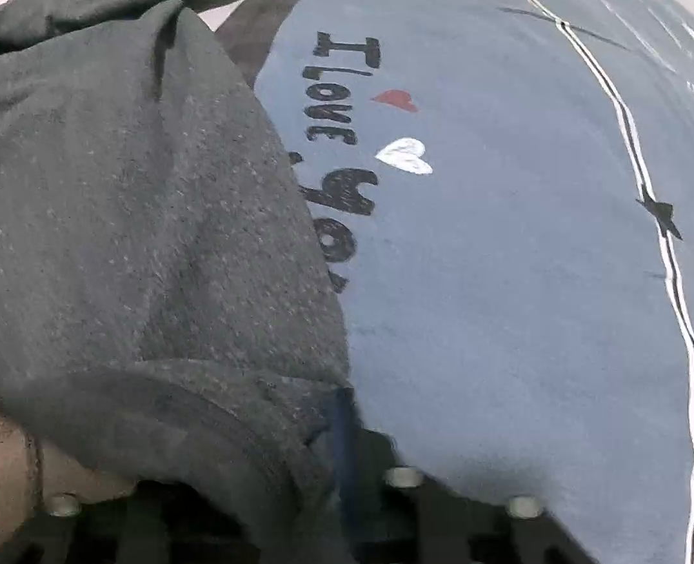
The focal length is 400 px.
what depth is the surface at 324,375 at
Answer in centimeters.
11.6 centimeters
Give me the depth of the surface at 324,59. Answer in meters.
0.202 meters
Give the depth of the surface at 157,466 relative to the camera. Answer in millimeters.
74 millimeters
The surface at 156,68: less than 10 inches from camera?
yes
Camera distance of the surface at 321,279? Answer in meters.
0.130 meters
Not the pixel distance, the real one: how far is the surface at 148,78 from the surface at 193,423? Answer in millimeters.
165 millimeters
